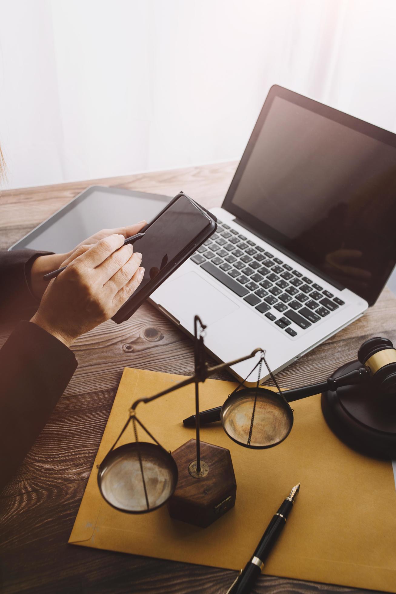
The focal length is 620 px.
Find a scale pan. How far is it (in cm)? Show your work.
Pixel: (131, 479)
Edge pixels: (98, 484), (177, 470)
Span in pixels = sqrt((177 - 98)^2 + (484 - 470)^2) = 80 px
Physical span ≈ 7.3 cm
Depth = focal length * physical span / span in pixels = 620 * 7.3 / 80 = 56.6 cm
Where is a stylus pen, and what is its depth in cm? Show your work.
Pixel: (124, 243)
Edge pixels: (43, 279), (144, 234)
Span in pixels = sqrt((144 - 43)^2 + (279 - 234)^2) = 111 px
Physical span ≈ 14.2 cm
Depth = focal length * physical span / span in pixels = 620 * 14.2 / 111 = 79.3 cm
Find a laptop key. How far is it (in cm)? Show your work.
Pixel: (224, 278)
Edge pixels: (193, 256), (246, 294)
Span in pixels = sqrt((246 - 193)^2 + (294 - 256)^2) = 65 px
Physical span ≈ 9.3 cm
Depth = focal length * physical span / span in pixels = 620 * 9.3 / 65 = 88.7 cm
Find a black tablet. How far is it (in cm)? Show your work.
Pixel: (91, 218)
Edge pixels: (9, 248), (167, 196)
Span in pixels = sqrt((167 - 9)^2 + (248 - 196)^2) = 166 px
Physical span ≈ 27.6 cm
Depth = focal length * physical span / span in pixels = 620 * 27.6 / 166 = 103.1 cm
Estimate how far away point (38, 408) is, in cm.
68.6
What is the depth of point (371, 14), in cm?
133.6
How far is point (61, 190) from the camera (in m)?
1.113
